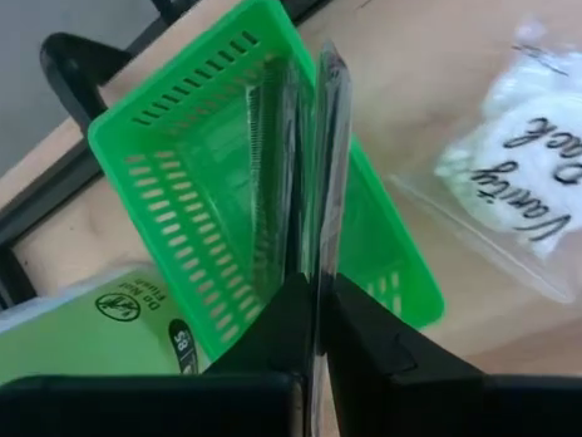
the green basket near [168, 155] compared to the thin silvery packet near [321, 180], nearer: the thin silvery packet
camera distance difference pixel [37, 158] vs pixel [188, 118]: 6.4 centimeters
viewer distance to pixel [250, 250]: 23.6 centimeters
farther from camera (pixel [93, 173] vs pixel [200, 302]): pixel [93, 173]
